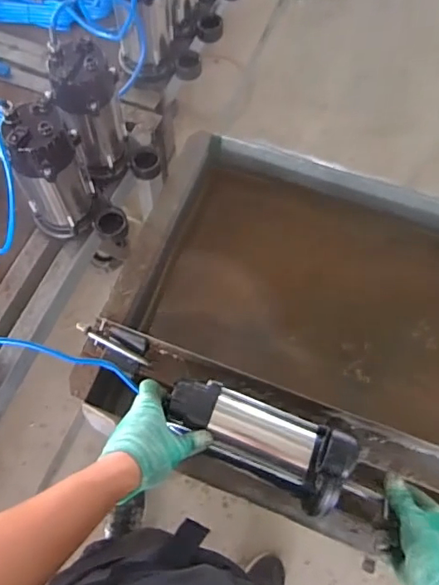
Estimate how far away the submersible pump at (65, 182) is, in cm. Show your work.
Edges: (11, 105), (110, 267)
Real span ≈ 29.3 cm
Span in the image = sqrt((110 - 11)^2 + (267 - 105)^2) = 190 px
Focal length ≈ 490 px
Distance from the camera = focal length * real span / span in the image = 490 * 29.3 / 190 = 75.6 cm
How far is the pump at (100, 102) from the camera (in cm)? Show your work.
Edges: (71, 38), (142, 178)
Real span ≈ 25.8 cm
Span in the image = sqrt((142 - 71)^2 + (178 - 38)^2) = 157 px
Distance from the camera = focal length * real span / span in the image = 490 * 25.8 / 157 = 80.5 cm
